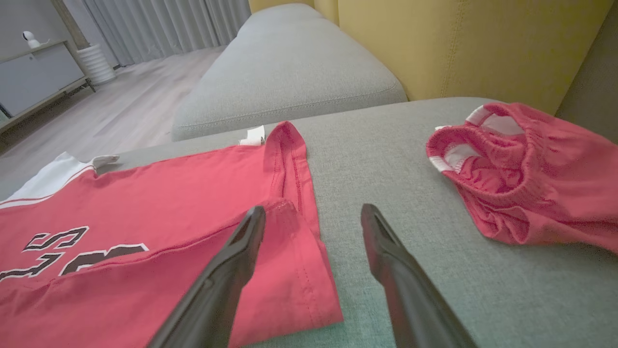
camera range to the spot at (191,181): 25.7cm
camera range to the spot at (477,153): 21.0cm
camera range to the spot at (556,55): 41.1cm
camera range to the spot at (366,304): 14.8cm
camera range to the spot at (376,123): 31.5cm
